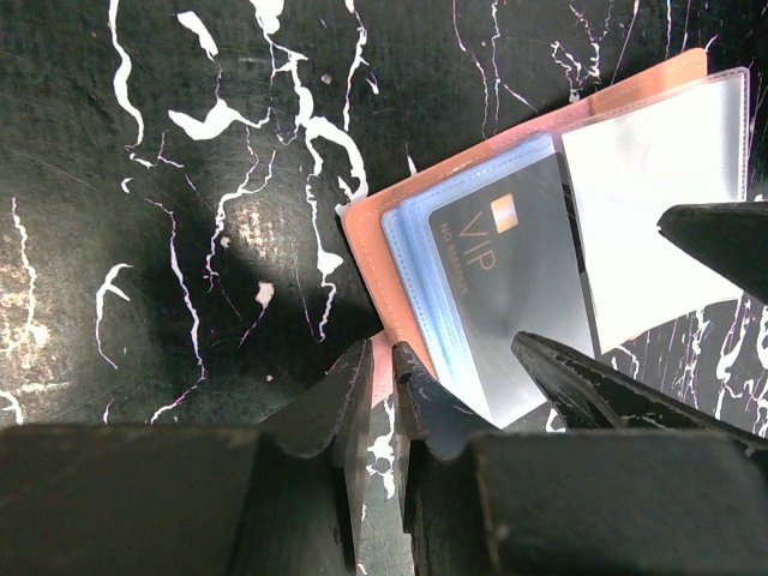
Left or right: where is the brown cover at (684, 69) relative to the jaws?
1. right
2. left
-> 1
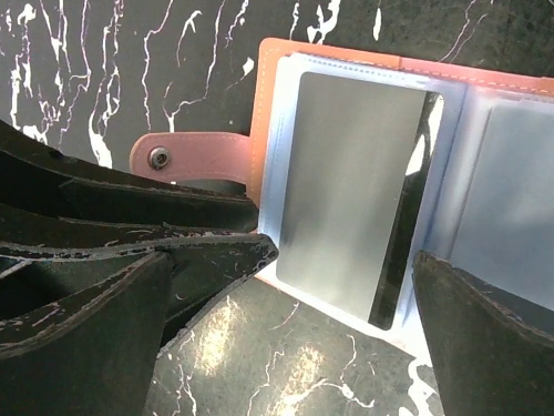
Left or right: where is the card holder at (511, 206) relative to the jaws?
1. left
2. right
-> 2
